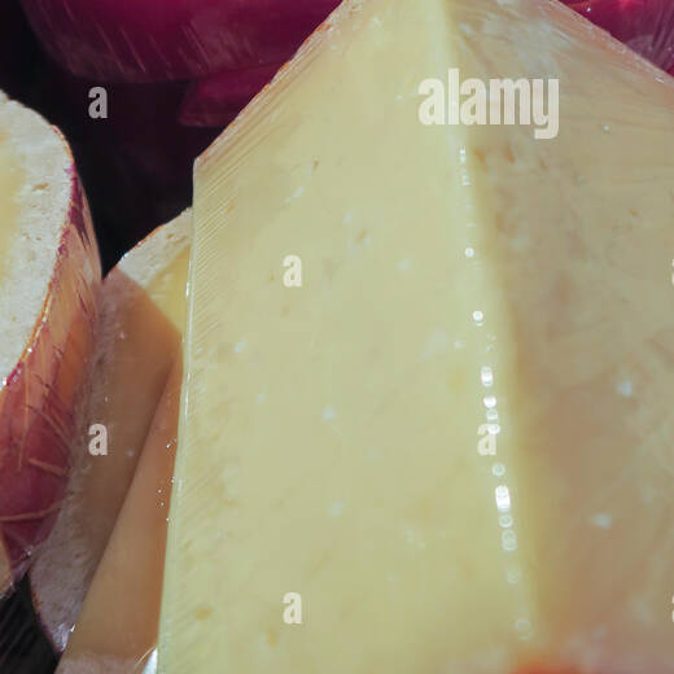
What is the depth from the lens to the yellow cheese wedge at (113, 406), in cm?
41.1
